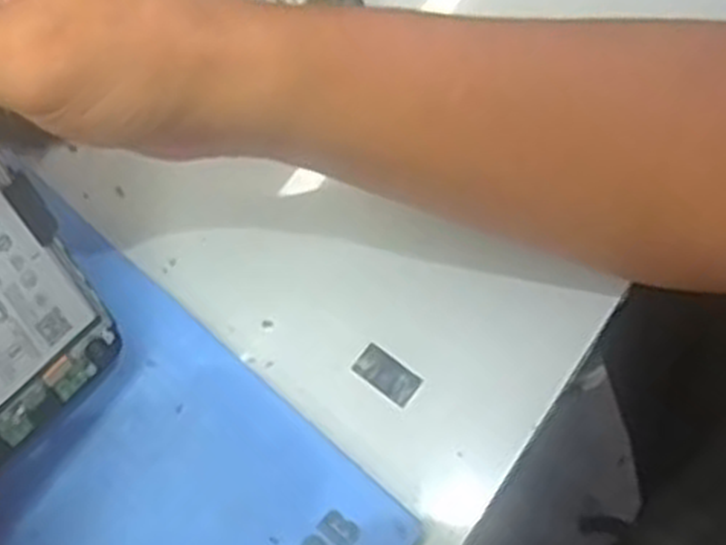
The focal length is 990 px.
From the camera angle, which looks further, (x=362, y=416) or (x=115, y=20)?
(x=362, y=416)

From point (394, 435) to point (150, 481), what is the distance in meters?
0.091

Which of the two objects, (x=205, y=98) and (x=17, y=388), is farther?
(x=17, y=388)

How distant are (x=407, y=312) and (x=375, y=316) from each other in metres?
0.013

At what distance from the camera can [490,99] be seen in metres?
0.315

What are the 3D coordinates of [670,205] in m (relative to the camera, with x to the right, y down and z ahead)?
(0.101, -0.023, 0.339)

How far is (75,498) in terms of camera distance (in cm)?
34.8

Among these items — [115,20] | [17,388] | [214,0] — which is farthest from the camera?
[17,388]

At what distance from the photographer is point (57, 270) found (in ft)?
1.055

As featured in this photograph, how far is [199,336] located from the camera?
370 mm

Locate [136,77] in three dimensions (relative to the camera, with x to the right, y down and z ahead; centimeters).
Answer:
(-6.2, -5.3, 26.0)

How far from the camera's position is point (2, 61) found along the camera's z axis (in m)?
0.241

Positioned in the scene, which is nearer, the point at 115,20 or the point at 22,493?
the point at 115,20

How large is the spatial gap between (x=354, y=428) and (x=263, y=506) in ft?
0.148

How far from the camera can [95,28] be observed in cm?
25.0

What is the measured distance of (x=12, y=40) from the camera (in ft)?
0.787

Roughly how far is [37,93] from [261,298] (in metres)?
0.155

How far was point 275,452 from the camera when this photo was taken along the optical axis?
36.0cm

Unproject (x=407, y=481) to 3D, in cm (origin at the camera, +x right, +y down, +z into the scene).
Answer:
(1.5, 7.6, 36.9)

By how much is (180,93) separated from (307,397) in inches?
5.60

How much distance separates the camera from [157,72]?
26.5cm

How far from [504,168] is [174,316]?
137 millimetres

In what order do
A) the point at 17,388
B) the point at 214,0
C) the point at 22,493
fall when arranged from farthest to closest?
1. the point at 22,493
2. the point at 17,388
3. the point at 214,0
